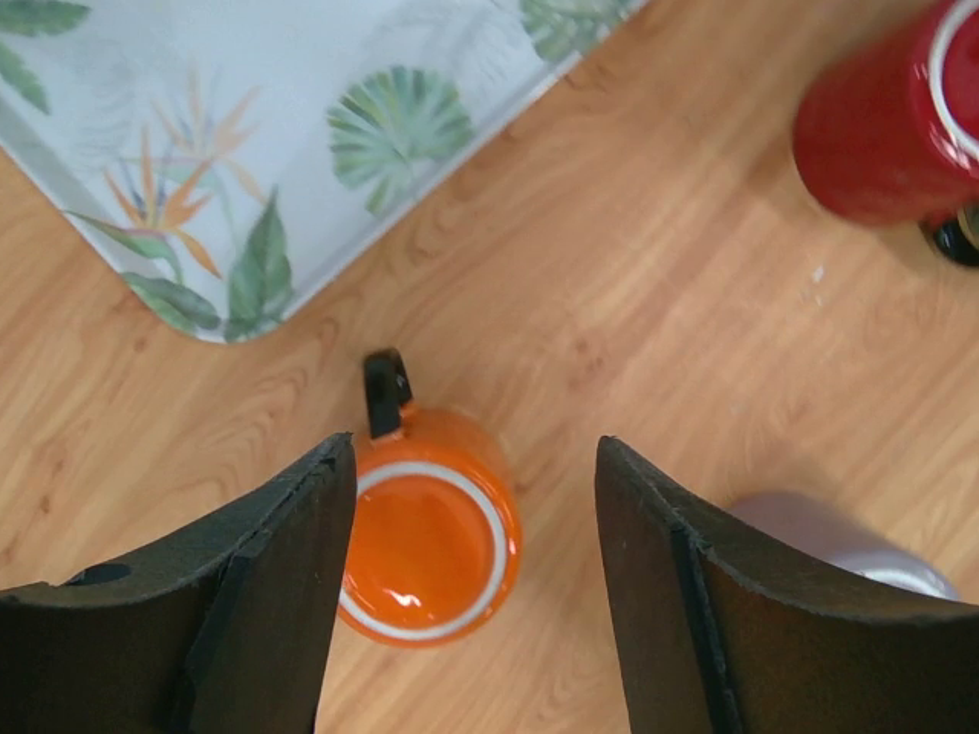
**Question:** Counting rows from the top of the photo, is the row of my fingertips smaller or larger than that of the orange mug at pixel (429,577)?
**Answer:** smaller

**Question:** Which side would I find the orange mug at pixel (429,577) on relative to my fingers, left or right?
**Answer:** left

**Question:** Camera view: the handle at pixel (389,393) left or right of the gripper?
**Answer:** left

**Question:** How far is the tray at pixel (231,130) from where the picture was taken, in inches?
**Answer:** 12.5

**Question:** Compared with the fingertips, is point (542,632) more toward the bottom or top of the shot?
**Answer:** bottom

